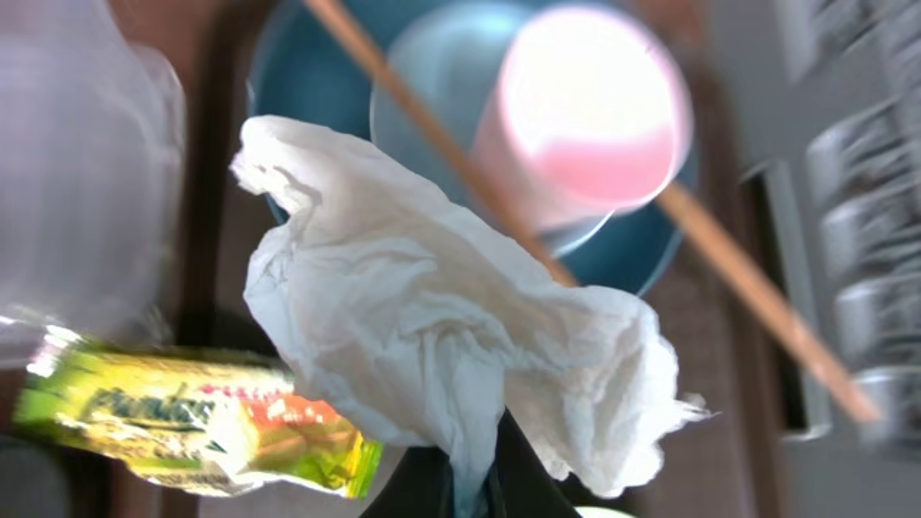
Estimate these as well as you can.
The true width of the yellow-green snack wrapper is 5 cm.
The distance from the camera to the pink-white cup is 17 cm.
